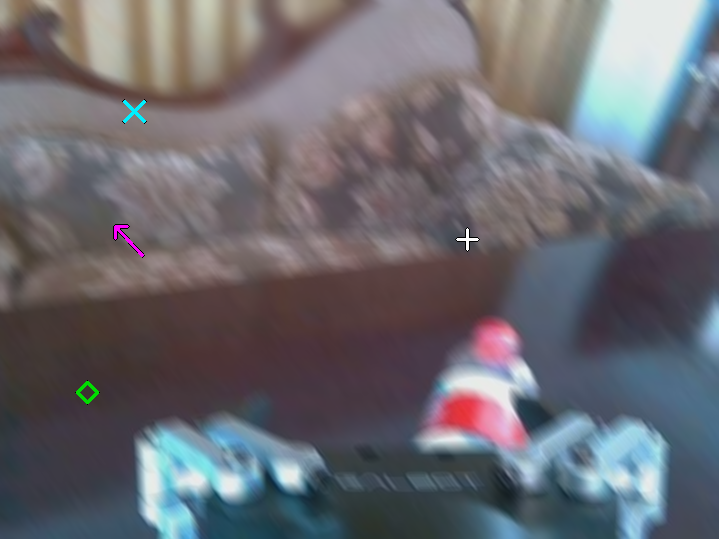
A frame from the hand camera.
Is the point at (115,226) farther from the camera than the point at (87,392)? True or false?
true
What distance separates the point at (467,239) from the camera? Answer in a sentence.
It's about 1372 millimetres away.
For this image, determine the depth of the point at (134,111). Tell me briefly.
Somewhere near 1398 millimetres.
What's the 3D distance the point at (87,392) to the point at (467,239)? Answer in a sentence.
They're about 1137 millimetres apart.
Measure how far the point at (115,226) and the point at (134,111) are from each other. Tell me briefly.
About 360 millimetres.
